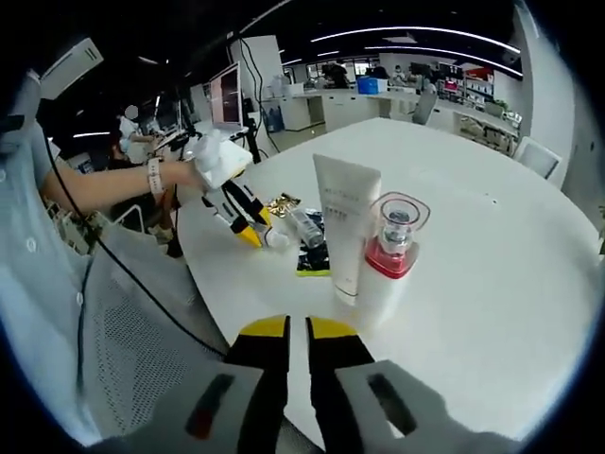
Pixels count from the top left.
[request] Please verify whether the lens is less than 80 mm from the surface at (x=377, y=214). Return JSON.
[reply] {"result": false}
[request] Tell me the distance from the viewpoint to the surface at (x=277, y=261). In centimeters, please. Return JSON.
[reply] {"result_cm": 32.3}
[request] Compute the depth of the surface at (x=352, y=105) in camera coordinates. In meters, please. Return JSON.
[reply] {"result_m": 2.368}
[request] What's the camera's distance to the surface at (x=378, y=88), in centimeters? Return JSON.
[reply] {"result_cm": 218.5}
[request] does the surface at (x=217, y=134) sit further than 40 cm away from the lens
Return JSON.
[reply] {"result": false}
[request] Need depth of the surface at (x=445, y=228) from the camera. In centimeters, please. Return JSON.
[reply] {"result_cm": 30.1}
